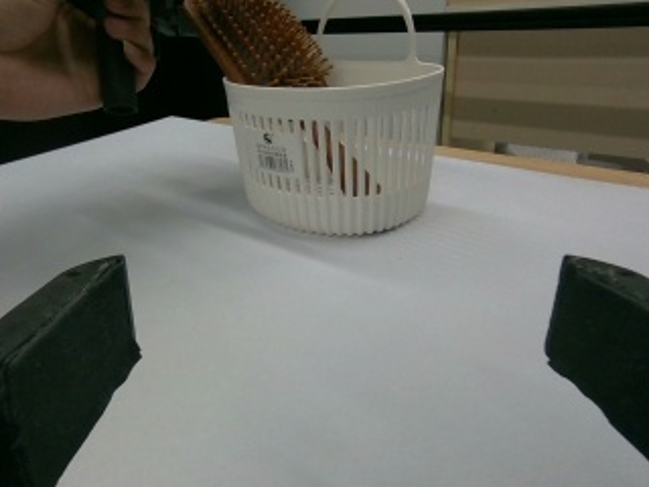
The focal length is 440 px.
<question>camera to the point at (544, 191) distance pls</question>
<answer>approx. 365 mm</answer>
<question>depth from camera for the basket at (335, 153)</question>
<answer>approx. 276 mm</answer>
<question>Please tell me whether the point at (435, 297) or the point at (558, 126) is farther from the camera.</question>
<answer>the point at (558, 126)</answer>
